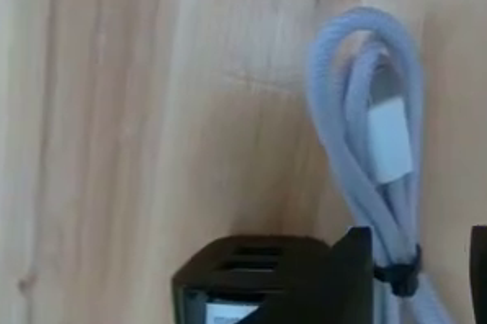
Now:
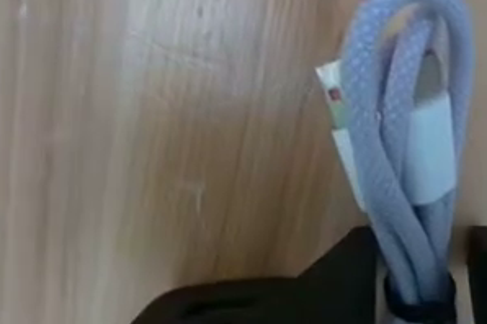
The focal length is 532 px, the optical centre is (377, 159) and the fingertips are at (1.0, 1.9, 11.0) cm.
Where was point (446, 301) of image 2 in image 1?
[411, 264]
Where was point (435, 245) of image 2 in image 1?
[398, 218]
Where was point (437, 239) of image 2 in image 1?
[400, 214]
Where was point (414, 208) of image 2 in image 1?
[378, 189]
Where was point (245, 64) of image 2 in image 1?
[260, 75]
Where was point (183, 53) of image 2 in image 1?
[215, 68]
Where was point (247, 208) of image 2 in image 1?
[263, 185]
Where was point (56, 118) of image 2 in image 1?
[122, 119]
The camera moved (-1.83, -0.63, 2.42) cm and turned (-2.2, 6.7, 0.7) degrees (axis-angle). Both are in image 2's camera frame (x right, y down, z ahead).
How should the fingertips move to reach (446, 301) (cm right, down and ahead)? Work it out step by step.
Match in image 1: (411, 264)
Lens distortion: small
Corrected for the turn = (411, 264) rotated by (2.2, -6.7, -0.7) degrees = (350, 243)
Parallax in x = 350 - 446 = -96 px
Pixels from centre = 350 - 377 = -27 px
Depth = (focal length × move right - pixels from centre × move ahead) / parallax = (532 × (-1.83) - (-27) × 2.42) / (-96) = (-973.56 - (-65.34)) / (-96) = -908.22 / (-96) = 9.5 cm
Right of the camera = (x - centre x) × depth / focal length = (446 - 377) × 9.5 / 532 = 1.2 cm
Down from the camera = (y - centre y) × depth / focal length = (301 - 159) × 9.5 / 532 = 2.5 cm
From the fingertips = (right, down, depth) - fingertips = (1.2, 2.5, 9.5) - (1.0, 1.9, 11.0) = (0.2, 0.6, -1.5) cm
Between the fingers? yes
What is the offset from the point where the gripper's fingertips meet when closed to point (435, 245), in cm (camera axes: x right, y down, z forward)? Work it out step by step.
Match in image 1: (398, 218)
Lens distortion: small
Corrected for the turn = (398, 218) rotated by (2.2, -6.7, -0.7) degrees = (336, 198)
Parallax in x = 336 - 435 = -99 px
Pixels from centre = 336 - 377 = -41 px
Depth = (focal length × move right - pixels from centre × move ahead) / parallax = (532 × (-1.83) - (-41) × 2.42) / (-99) = (-973.56 - (-99.22)) / (-99) = -874.34 / (-99) = 8.8 cm
Right of the camera = (x - centre x) × depth / focal length = (435 - 377) × 8.8 / 532 = 1.0 cm
Down from the camera = (y - centre y) × depth / focal length = (245 - 159) × 8.8 / 532 = 1.4 cm
From the fingertips = (right, down, depth) - fingertips = (1.0, 1.4, 8.8) - (1.0, 1.9, 11.0) = (0.0, -0.5, -2.2) cm
Between the fingers? maybe
